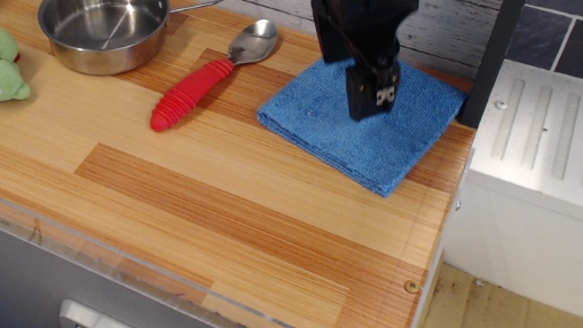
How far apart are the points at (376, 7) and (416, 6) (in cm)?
2.6
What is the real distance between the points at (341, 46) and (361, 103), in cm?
6.7
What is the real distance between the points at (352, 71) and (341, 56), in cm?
7.6
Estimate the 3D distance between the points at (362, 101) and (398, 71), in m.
0.027
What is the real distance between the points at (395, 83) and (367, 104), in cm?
2.9
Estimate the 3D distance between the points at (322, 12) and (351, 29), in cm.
4.5
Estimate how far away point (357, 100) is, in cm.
41.3
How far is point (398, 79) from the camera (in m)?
0.406
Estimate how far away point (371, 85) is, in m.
0.404
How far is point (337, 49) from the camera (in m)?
0.471
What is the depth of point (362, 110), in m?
0.422
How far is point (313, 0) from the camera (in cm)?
44.7
